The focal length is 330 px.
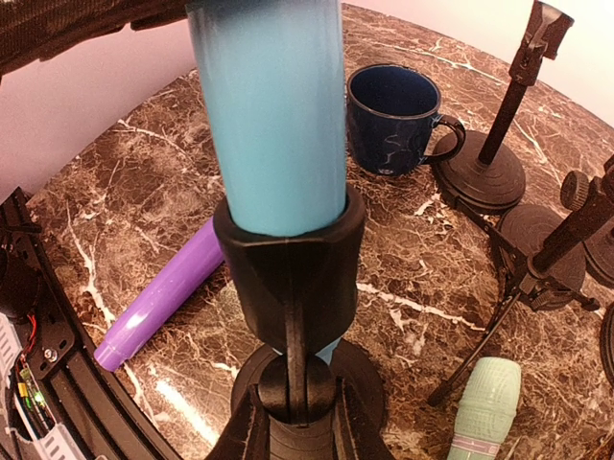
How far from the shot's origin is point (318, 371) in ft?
0.27

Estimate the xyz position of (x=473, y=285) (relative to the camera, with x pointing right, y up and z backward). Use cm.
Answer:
(15.5, -4.8, -26.1)

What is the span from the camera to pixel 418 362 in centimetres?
23.3

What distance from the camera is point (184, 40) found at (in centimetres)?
48.2

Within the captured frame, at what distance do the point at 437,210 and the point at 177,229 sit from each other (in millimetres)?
259

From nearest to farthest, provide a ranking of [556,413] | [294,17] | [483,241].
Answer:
[294,17] → [556,413] → [483,241]

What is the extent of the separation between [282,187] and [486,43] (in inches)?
25.03

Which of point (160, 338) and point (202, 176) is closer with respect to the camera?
point (160, 338)

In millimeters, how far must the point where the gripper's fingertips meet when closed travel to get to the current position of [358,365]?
153

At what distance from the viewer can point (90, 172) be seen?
1.229ft

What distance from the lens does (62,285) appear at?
0.956 feet

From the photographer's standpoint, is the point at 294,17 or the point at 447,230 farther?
the point at 447,230

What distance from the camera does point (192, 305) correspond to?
27.2 cm

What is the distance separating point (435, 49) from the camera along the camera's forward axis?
46.2 centimetres

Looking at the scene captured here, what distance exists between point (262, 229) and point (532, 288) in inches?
8.72

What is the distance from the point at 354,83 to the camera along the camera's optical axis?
0.952ft

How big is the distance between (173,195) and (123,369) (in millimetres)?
187

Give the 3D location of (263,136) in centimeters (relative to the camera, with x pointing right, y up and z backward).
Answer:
(-0.7, 1.8, -6.2)

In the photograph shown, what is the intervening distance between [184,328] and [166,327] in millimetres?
18

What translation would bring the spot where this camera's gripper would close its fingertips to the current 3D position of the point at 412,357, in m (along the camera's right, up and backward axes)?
(0.089, -0.048, -0.143)

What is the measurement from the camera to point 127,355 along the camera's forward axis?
232 mm

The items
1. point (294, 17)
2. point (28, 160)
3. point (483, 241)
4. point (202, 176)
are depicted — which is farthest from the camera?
point (28, 160)

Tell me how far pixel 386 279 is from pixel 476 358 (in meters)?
0.10

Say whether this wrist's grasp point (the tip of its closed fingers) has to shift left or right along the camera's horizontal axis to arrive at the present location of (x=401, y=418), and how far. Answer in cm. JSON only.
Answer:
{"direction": "right", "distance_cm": 7.8}

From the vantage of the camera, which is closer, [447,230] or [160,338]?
[160,338]

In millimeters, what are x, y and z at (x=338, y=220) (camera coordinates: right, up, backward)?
(10, 2, -80)

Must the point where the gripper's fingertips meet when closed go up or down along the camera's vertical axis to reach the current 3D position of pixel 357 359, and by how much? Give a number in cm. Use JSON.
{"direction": "down", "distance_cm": 4.6}
